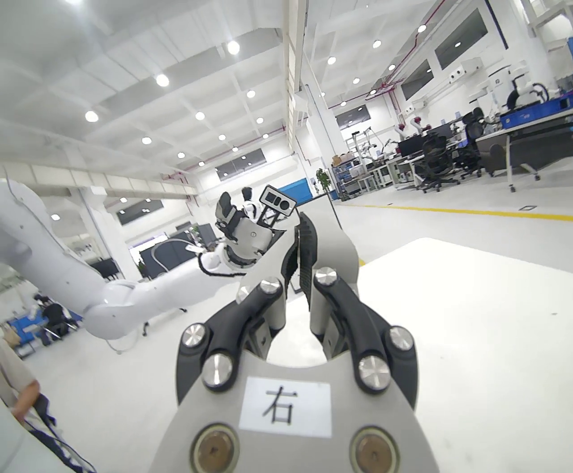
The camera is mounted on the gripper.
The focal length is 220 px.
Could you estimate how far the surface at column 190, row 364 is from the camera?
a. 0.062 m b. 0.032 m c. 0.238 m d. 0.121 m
a. 0.062 m
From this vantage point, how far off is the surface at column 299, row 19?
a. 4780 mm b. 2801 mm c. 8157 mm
b. 2801 mm
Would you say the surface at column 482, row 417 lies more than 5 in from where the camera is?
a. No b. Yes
b. Yes
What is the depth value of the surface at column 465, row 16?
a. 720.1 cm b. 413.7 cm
b. 413.7 cm
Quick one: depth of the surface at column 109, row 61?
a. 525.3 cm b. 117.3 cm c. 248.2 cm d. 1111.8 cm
c. 248.2 cm
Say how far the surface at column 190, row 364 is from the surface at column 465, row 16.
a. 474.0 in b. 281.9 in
b. 281.9 in
